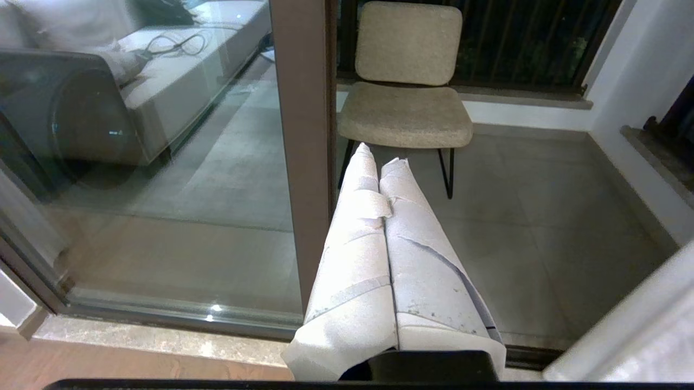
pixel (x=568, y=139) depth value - 203.5 centimetres
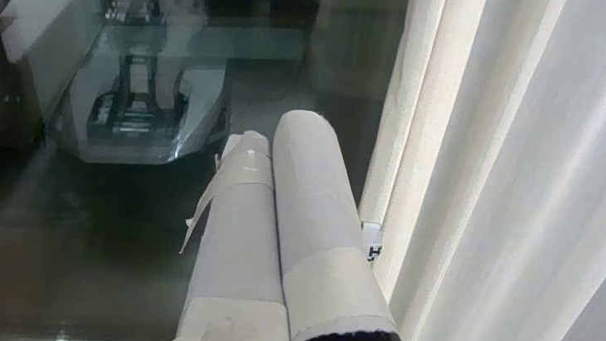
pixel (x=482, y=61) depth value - 60.0 centimetres
